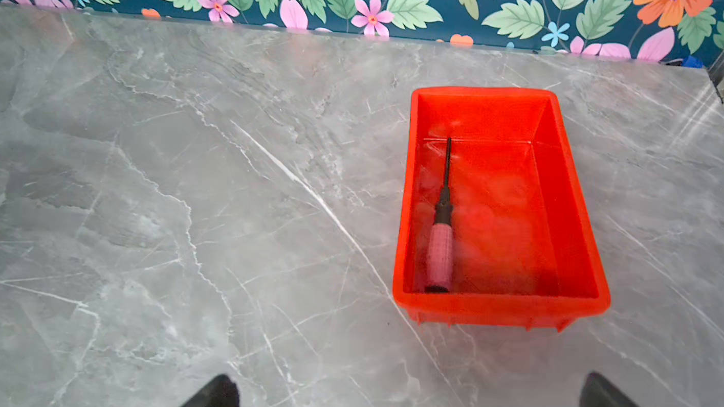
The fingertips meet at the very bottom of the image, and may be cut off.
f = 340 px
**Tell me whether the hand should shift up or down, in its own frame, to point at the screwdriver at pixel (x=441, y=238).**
Down

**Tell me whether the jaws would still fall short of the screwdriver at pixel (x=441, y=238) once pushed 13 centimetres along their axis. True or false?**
True

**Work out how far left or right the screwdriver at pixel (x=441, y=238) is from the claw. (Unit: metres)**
Right 0.041 metres

